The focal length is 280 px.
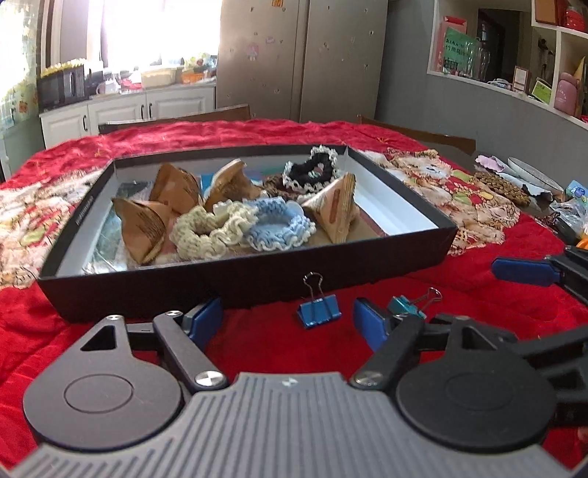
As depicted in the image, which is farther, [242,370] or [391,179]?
[391,179]

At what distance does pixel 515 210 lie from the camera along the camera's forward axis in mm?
339

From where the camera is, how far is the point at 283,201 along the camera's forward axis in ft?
0.804

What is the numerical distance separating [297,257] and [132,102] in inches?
71.98

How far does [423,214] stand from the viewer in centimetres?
24.5

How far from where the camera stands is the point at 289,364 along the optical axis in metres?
0.142

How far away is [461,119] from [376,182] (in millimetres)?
1001

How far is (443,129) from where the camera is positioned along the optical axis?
3.507 ft

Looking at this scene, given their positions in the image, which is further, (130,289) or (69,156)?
(69,156)

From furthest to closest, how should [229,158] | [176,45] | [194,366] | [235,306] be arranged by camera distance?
[176,45]
[229,158]
[235,306]
[194,366]

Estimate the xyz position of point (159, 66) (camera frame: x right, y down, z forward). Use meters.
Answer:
(-0.933, -1.187, 1.520)

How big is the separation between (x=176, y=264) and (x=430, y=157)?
0.526 metres

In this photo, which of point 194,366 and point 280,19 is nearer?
point 194,366

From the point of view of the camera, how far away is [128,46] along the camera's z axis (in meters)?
1.510

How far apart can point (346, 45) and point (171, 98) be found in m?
1.109

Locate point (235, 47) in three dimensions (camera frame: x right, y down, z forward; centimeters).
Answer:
(-27.4, -92.8, 111.5)

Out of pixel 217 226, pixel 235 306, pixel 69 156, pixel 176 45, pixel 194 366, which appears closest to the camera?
pixel 194 366

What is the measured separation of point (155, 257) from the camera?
0.639ft

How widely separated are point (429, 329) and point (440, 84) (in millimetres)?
1365

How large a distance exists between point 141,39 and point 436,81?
6.881 feet

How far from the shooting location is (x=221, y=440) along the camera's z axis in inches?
1.56

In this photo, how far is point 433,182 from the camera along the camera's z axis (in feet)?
1.293

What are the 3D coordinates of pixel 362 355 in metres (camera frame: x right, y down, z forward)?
(0.043, 0.073, 0.149)
